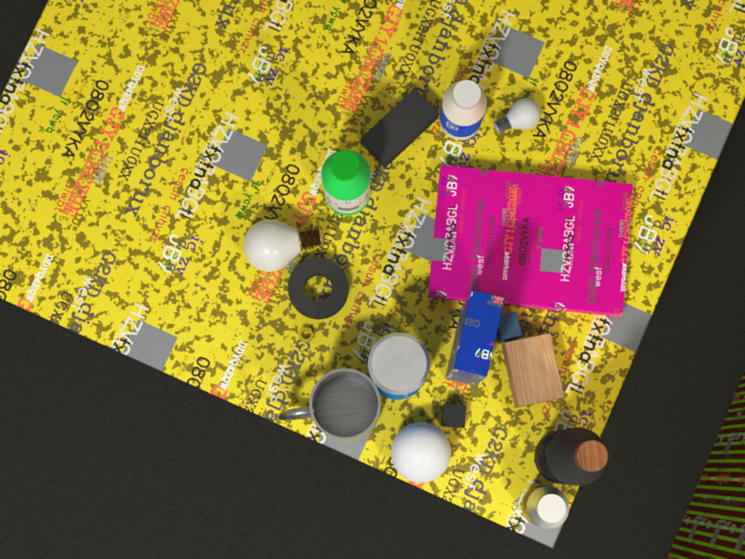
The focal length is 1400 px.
Query: For this image, is the cube at [454, 415] less than 7.5 ft away from the camera? Reply YES or NO.
Result: YES
Query: For this image, is the bottle at [346, 182] less than 10 ft away from the camera? Reply YES or NO.
Result: YES
Query: For this image, is the bulb at [519, 116] less than 4 ft away from the camera? Reply YES or NO.
Result: NO
